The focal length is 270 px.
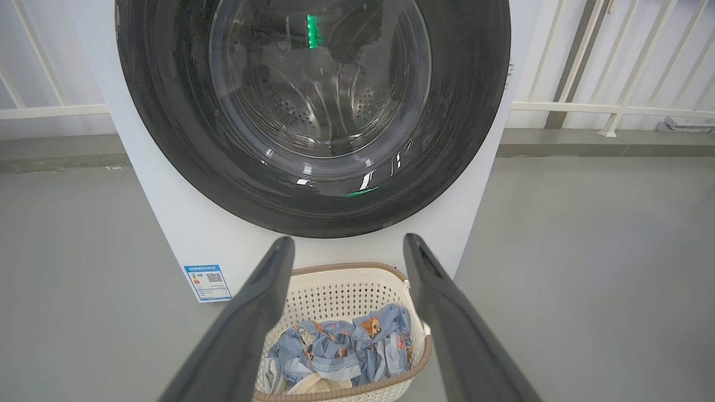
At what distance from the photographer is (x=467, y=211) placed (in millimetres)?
531

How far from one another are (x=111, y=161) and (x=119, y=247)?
2.077 ft

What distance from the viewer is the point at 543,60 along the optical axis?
1201 millimetres

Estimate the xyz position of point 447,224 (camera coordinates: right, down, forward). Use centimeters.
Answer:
(17.7, 5.9, 54.4)

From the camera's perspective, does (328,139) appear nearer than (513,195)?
Yes

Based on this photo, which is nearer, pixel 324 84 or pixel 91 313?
pixel 324 84

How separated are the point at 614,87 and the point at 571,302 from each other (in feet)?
3.996

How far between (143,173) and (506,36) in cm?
53.0

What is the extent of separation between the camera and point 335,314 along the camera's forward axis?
1.889 ft

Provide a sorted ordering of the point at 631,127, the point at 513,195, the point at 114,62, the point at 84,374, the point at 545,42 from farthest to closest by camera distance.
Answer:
the point at 631,127, the point at 545,42, the point at 513,195, the point at 84,374, the point at 114,62

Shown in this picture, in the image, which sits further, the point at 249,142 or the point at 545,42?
the point at 545,42

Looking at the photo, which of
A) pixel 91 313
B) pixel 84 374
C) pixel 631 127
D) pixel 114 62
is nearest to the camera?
pixel 114 62

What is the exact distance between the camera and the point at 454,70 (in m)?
0.358

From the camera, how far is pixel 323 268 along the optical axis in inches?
21.10

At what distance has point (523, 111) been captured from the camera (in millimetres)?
1385

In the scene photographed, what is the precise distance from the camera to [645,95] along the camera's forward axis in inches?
49.67

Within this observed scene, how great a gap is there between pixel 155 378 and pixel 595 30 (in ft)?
5.933

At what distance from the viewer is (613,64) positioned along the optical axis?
46.82 inches

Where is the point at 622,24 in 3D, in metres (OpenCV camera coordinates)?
(1.109, -0.716, 1.091)

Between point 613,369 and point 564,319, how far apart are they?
113 millimetres

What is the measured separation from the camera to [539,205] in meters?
0.932

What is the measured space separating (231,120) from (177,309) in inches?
17.78

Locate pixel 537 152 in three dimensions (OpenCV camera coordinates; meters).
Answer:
(0.835, -0.196, 1.277)
